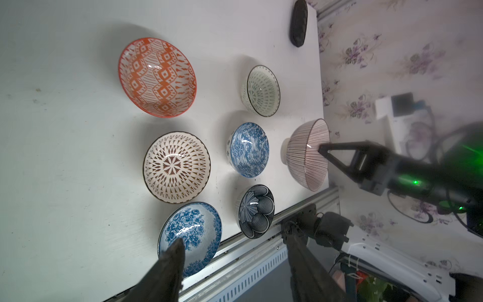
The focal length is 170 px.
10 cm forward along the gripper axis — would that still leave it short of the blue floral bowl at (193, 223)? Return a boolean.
True

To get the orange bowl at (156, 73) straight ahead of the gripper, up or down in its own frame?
Up

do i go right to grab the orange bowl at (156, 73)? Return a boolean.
False

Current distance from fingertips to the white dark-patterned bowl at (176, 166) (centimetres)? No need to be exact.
26 cm

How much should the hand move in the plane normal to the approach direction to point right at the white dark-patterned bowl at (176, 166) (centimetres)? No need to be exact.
Left 12 cm / down 9 cm

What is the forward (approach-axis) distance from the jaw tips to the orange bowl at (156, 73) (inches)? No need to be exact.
11 in

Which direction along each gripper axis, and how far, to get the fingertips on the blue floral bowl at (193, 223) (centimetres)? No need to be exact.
Left 9 cm / down 20 cm / forward 18 cm

